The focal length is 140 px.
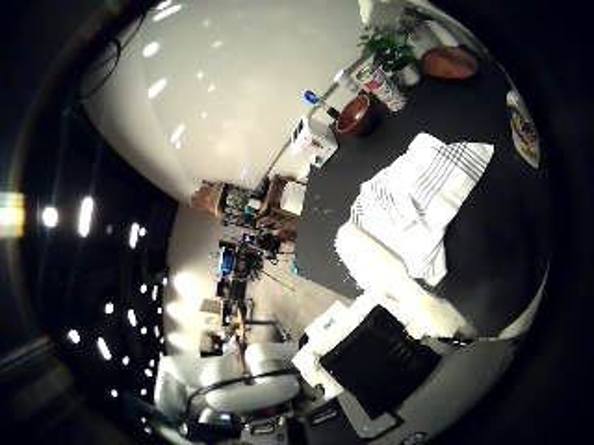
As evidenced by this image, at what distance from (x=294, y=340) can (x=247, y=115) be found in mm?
2663

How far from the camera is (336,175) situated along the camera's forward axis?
0.582 metres

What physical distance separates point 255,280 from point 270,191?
11.609 ft

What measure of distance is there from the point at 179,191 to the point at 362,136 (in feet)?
15.336

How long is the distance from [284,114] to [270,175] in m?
0.884

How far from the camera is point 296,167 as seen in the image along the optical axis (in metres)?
1.406

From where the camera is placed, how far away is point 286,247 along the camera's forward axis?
276.9cm

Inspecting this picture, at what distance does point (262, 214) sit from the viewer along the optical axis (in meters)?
1.613

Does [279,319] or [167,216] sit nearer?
[279,319]

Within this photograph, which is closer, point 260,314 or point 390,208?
point 390,208

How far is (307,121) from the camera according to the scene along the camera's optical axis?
60.6 cm

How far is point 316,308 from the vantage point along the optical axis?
4.950 feet

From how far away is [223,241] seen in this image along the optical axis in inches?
192.82

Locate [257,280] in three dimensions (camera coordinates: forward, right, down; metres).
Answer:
(3.924, -1.131, 1.817)

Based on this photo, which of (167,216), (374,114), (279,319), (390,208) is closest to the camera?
(390,208)

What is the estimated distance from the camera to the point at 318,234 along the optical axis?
1.952ft

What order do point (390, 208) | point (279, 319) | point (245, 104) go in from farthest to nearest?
1. point (279, 319)
2. point (245, 104)
3. point (390, 208)

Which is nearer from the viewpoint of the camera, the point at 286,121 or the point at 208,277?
the point at 286,121

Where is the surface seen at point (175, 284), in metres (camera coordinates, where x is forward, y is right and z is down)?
(4.066, -4.643, 2.513)

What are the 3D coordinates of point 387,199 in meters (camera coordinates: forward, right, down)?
(0.281, 0.207, -0.047)

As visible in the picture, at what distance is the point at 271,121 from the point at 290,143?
0.818 feet

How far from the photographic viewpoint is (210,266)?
4.802 meters

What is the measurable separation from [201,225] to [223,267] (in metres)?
2.117
